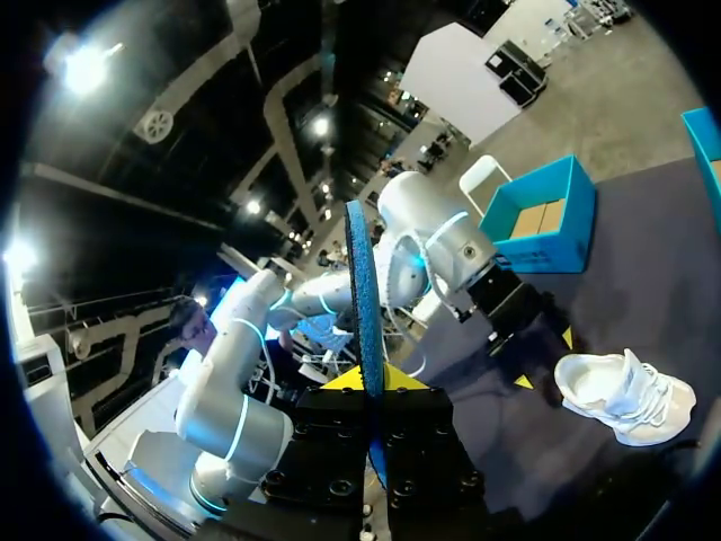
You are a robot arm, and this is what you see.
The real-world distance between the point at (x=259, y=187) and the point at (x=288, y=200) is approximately 1.26 m.
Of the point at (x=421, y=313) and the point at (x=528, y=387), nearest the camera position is the point at (x=528, y=387).
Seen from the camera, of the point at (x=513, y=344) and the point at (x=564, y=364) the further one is the point at (x=513, y=344).
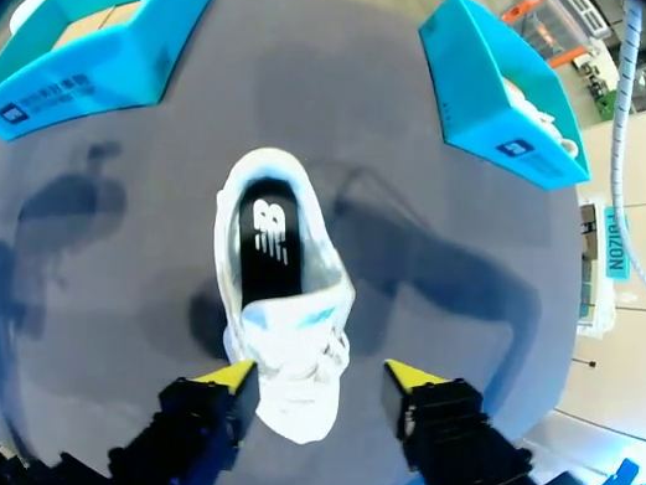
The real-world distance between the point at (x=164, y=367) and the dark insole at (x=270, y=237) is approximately 0.19 m.
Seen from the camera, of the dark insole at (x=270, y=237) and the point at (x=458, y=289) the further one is the point at (x=458, y=289).
